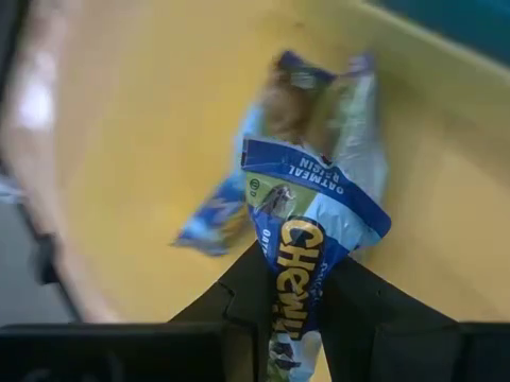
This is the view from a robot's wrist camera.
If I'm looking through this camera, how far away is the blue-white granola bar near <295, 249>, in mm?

The blue-white granola bar near <295, 249> sits about 80 millimetres away.

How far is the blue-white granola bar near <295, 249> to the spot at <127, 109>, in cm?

26.0 centimetres or so.

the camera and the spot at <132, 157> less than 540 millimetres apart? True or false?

true

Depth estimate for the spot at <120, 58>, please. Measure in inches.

I'd say 11.8 inches.

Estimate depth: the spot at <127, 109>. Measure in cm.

29.6 centimetres.

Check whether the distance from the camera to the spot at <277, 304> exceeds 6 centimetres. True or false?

true

